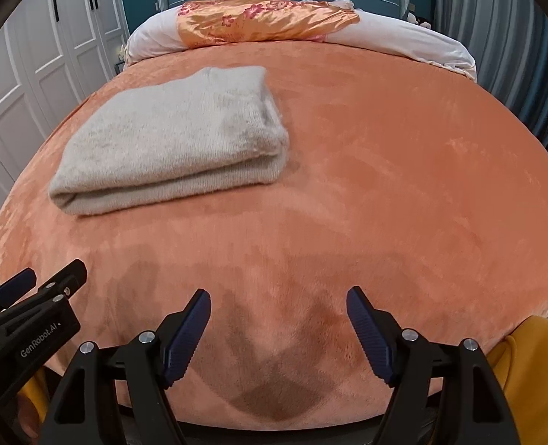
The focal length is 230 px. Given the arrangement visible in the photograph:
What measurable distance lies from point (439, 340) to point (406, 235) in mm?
89

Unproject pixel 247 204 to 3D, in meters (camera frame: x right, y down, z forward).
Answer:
(-0.022, -0.015, 0.189)

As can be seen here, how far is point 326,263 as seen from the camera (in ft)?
0.510

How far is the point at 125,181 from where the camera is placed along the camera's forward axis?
0.549ft

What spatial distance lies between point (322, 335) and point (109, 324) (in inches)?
6.09

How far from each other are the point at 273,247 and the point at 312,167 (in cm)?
9.4

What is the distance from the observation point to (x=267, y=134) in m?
0.158

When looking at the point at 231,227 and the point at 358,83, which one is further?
the point at 358,83

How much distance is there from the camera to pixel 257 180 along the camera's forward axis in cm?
19.5

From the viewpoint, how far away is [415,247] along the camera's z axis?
159 mm

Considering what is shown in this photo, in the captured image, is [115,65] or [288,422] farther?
[115,65]

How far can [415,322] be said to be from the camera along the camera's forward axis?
4.91 inches

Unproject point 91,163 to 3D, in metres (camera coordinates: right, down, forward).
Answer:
(-0.168, -0.056, 0.158)

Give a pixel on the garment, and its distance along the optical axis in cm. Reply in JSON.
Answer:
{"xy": [173, 135], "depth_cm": 17.3}

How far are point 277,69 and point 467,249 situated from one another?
1.558 ft

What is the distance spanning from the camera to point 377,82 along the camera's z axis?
38.7 cm

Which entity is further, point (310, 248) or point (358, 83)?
point (358, 83)

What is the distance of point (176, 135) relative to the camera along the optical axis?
17.3 cm
